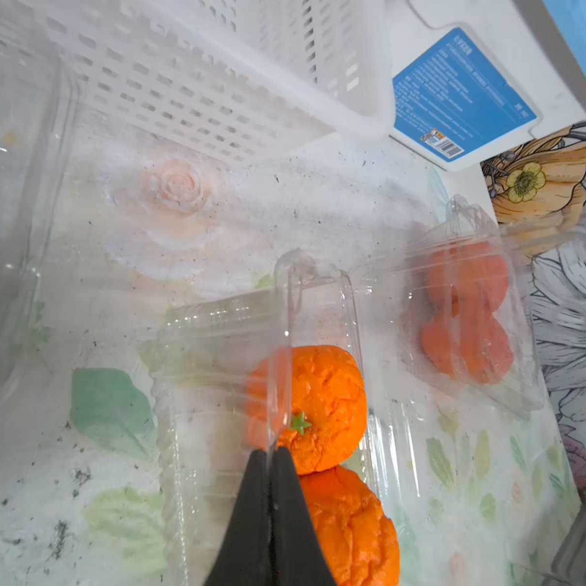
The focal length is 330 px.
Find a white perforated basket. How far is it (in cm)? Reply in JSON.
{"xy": [301, 47], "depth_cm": 23.4}
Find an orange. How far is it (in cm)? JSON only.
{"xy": [356, 533], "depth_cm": 15.2}
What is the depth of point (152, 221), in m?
0.191
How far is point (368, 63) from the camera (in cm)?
19.1
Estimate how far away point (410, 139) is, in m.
0.393
